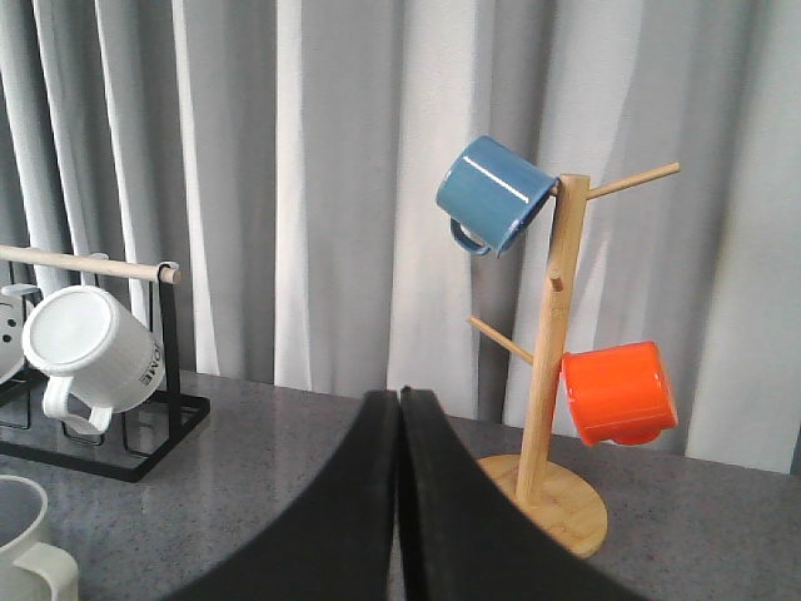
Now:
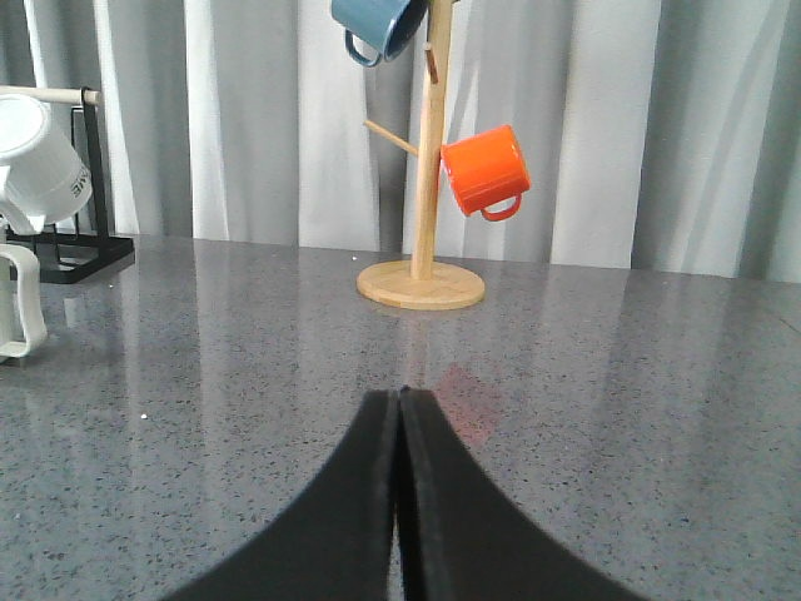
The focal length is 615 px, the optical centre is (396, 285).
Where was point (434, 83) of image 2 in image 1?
[558, 290]
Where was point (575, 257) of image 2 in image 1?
[720, 449]
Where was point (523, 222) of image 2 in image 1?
hidden
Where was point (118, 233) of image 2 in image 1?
[197, 376]
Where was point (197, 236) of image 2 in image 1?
[278, 383]
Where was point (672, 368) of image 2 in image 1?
out of view
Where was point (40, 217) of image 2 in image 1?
[107, 413]
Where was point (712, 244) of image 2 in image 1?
out of view
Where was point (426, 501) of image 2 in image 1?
on the gripper
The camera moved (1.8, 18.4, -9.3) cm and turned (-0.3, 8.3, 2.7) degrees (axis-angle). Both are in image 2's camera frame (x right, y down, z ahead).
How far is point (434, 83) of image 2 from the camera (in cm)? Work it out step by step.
In image 1: (558, 290)
Lens distortion: small
Corrected for the turn = (558, 290) rotated by (0.3, -8.3, -2.7) degrees = (466, 281)
Parallax in y = 281 − 83 = 198 px
Pixels from centre = 281 − 285 = -4 px
Depth = (focal length × move down − pixels from centre × move ahead) ÷ parallax = (615 × 18.4 − (-4) × (-9.3)) ÷ 198 = (11316 − 37.2) ÷ 198 = 11278.8 ÷ 198 = 57.0 cm
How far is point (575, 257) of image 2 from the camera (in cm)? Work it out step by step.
In image 1: (720, 449)
Lens distortion: small
Corrected for the turn = (720, 449) rotated by (0.3, -8.3, -2.7) degrees = (620, 423)
Parallax in y = 423 − 257 = 166 px
Pixels from centre = 423 − 285 = 138 px
Depth = (focal length × move down − pixels from centre × move ahead) ÷ parallax = (615 × 18.4 − 138 × (-9.3)) ÷ 166 = (11316 − (-1283.4)) ÷ 166 = 12599.4 ÷ 166 = 75.9 cm
